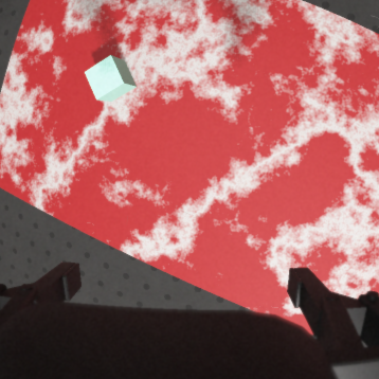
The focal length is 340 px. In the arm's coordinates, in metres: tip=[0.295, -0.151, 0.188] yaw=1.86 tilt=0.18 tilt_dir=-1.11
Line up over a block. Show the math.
Block: at (110, 79)
Spot straight below the gripper: (229, 200)
Error right in the picture ≈ -0.096 m
Error up in the picture ≈ 0.104 m
Picture right, in the arm's axes = (cos(yaw), sin(yaw)) = (cos(1.86), sin(1.86)) = (-0.285, 0.958)
Picture up, in the arm's axes = (-sin(yaw), cos(yaw)) = (-0.958, -0.285)
Move = error right * picture right + error up * picture up = -0.096 * (-0.285, 0.958) + 0.104 * (-0.958, -0.285) = (-0.072, -0.122) m
Goal = tip + move = (0.295, -0.151) + (-0.072, -0.122) = (0.223, -0.273) m
Length of the move = sqrt((-0.072)^2 + (-0.122)^2) = 0.142 m
Lined up to begin with (within 0.02 m)? 0.142 >= 0.02, so no
